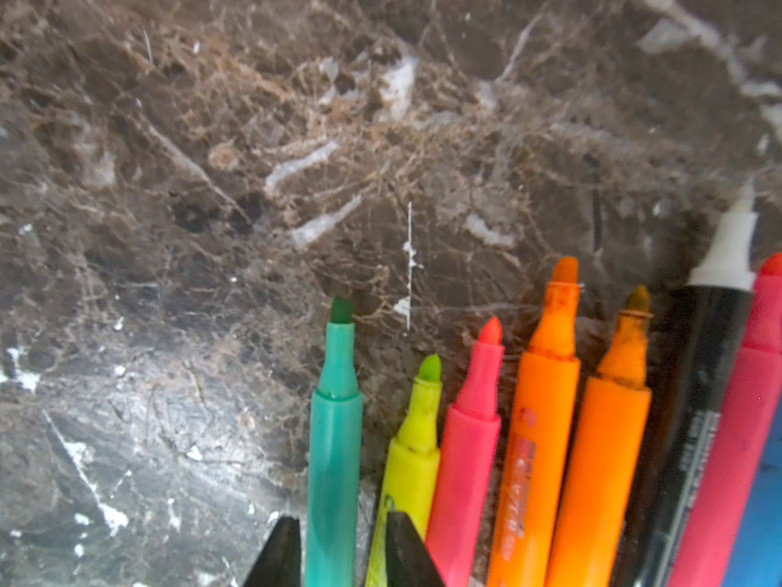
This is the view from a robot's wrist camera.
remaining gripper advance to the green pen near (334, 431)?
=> About 1.5cm, forward only.
